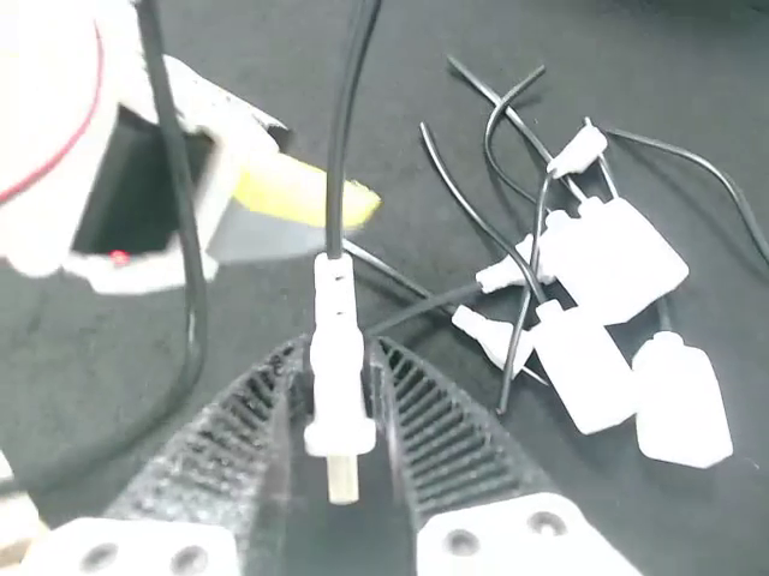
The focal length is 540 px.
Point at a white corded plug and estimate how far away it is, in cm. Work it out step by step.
Position in the image: (681, 426)
Opposite edges: (660, 332), (690, 465)
Size in the image = √((690 - 660)² + (465 - 332)²) = 136 px
Real size ≈ 5.9 cm
Depth = focal length · real size / size in the image = 540 · 5.9 / 136 = 23.4 cm
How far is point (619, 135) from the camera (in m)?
0.32
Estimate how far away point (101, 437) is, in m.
0.24
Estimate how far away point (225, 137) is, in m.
0.14
